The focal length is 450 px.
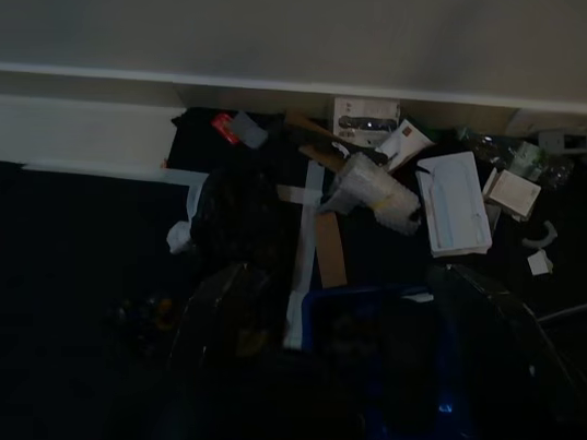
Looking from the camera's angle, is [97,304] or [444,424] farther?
[97,304]

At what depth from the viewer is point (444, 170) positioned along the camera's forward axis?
72.4cm

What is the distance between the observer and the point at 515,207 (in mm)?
692

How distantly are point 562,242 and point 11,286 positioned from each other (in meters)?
0.905

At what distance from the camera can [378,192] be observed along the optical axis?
68.6cm

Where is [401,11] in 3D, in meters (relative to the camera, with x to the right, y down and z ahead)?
(0.138, -0.267, 0.555)

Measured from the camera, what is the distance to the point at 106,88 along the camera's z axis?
815 millimetres

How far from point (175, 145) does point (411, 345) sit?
53.4 cm

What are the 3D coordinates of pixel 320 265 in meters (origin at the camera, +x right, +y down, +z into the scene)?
(0.045, 0.076, 0.729)

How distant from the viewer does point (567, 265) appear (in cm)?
67.3

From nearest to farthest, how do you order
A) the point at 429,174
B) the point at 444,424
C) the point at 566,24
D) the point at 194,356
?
the point at 194,356, the point at 566,24, the point at 444,424, the point at 429,174

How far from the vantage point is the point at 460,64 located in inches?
24.80

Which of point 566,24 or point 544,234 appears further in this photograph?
point 544,234

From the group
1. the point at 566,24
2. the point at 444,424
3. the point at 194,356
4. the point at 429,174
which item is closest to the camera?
the point at 194,356

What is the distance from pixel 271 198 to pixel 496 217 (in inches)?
14.44

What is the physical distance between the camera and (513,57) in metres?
0.599

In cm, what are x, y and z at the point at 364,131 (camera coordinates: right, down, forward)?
(12.2, -15.2, 75.5)

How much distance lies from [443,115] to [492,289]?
2.303ft

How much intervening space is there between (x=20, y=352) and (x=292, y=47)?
0.645 m

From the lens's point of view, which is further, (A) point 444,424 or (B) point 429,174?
(B) point 429,174

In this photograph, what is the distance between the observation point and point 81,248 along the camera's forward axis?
0.780 meters

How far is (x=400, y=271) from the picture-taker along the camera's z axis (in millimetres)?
715

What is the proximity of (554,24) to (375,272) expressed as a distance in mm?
426
